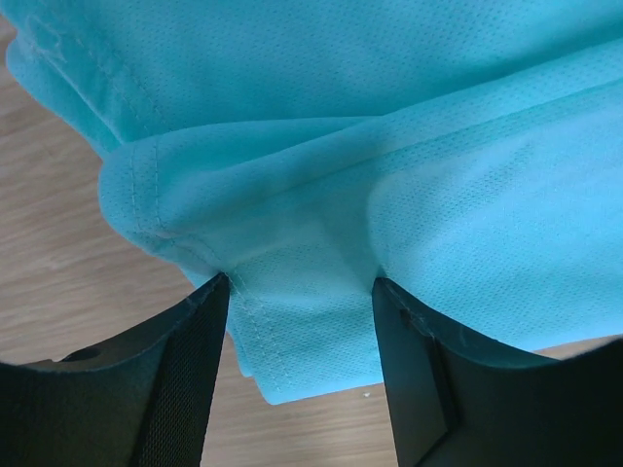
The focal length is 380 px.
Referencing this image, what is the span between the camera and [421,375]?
0.089 meters

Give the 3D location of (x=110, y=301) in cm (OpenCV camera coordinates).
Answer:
(-8.8, 2.9, 16.6)

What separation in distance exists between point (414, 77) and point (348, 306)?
0.281 ft

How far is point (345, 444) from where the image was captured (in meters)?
0.221

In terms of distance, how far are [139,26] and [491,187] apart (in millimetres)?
116

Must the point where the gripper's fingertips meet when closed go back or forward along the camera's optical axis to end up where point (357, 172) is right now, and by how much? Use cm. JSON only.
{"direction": "back", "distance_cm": 2.7}

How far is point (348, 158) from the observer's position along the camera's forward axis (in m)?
0.118

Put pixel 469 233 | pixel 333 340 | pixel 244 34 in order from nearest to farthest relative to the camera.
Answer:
pixel 244 34
pixel 469 233
pixel 333 340

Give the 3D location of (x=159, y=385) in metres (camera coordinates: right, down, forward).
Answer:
(-0.031, 0.030, 0.077)

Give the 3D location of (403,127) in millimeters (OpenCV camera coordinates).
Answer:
(27, -32, 113)

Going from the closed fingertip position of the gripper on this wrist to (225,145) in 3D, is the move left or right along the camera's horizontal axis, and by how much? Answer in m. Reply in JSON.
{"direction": "left", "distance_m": 0.024}

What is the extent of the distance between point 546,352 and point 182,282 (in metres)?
0.163

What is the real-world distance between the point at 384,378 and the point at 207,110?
10.4 centimetres

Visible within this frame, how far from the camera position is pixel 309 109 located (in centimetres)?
11.7

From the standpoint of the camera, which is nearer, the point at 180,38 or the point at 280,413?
the point at 180,38

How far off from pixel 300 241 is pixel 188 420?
0.066 m

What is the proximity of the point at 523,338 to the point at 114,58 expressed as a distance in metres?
0.175

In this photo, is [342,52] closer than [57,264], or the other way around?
[342,52]

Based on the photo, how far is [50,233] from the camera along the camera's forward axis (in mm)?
147

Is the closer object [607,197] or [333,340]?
[607,197]

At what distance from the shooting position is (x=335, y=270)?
14.2 centimetres

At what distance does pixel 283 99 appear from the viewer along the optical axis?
11.6 cm

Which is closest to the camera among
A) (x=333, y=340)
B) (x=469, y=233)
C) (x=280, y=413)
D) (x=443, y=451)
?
(x=443, y=451)

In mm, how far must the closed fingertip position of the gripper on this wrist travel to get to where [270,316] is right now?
20

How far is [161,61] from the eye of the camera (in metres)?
0.111

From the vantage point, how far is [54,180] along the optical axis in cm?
13.4

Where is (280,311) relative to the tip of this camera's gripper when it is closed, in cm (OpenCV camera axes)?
(-0.9, 1.2, 0.3)
